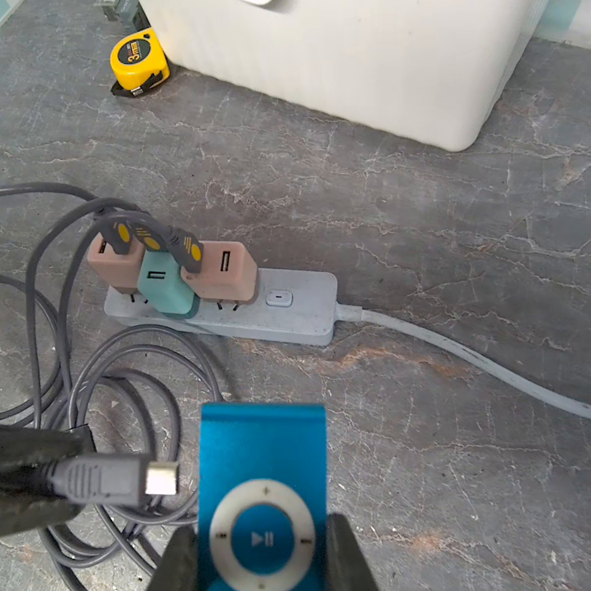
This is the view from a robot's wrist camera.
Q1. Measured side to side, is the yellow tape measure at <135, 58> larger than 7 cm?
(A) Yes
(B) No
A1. (B) No

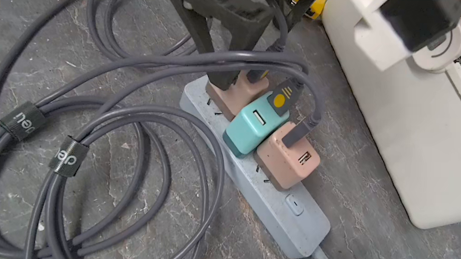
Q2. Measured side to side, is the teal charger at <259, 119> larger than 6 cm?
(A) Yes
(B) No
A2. (B) No

